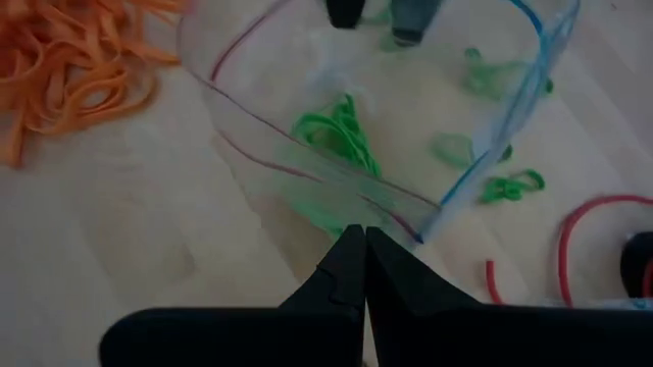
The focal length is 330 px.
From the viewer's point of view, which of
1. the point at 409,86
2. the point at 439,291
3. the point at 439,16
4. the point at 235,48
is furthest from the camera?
the point at 439,16

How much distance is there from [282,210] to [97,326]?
0.115 m

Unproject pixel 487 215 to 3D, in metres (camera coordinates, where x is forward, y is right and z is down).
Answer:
(0.233, 0.112, 0.021)

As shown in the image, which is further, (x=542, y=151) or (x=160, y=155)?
(x=542, y=151)

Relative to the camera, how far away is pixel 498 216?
23.5 centimetres

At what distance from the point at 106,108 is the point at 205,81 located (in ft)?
0.198

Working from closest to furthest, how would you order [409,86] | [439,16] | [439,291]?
1. [439,291]
2. [409,86]
3. [439,16]

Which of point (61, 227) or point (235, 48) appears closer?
point (61, 227)

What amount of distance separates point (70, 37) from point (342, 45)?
0.554 feet

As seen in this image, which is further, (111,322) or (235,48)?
(235,48)

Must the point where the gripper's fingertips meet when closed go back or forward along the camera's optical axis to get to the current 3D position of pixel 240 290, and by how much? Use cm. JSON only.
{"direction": "forward", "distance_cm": 8.1}

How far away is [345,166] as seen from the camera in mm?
220

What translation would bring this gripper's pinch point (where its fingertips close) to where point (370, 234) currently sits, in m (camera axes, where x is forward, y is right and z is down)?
(-0.014, 0.002, -0.004)

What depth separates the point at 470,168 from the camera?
240 mm

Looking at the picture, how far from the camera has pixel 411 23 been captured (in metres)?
0.137

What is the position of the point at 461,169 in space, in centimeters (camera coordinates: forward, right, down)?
(23.8, 9.6, -1.1)

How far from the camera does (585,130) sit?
0.270m

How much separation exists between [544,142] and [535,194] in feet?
0.150

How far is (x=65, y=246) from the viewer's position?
0.178m

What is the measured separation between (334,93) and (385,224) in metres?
0.097

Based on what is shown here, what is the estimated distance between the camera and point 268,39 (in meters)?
0.232

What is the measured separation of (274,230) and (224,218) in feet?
0.100

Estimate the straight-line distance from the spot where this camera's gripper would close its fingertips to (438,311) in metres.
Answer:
0.055

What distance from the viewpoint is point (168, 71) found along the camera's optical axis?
0.212 metres

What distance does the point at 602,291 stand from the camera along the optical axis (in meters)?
0.237

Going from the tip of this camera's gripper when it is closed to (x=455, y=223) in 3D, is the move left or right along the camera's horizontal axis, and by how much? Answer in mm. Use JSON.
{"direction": "right", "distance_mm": 76}

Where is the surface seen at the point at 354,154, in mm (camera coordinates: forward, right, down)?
(219, 17, -21)
